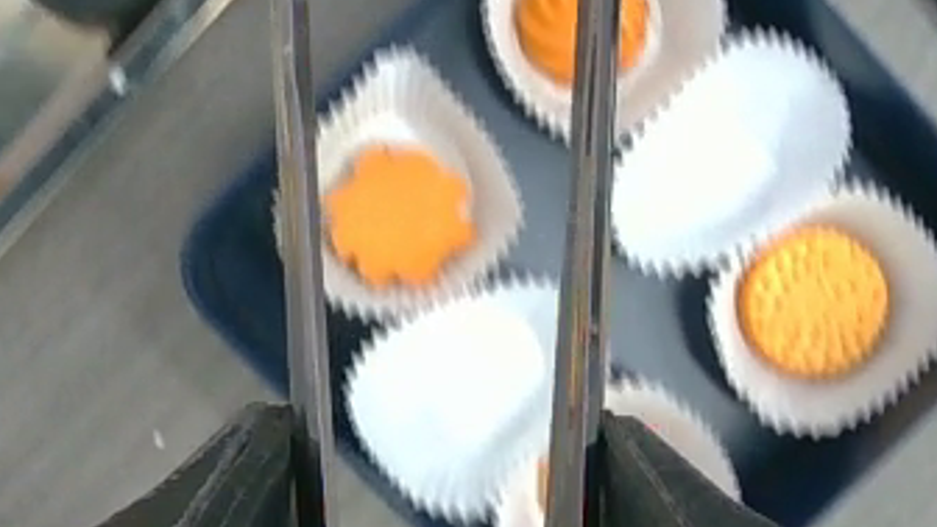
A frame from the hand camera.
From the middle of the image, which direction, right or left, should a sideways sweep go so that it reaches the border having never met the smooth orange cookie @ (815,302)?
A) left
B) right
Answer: A
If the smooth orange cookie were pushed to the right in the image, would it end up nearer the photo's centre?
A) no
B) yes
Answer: A
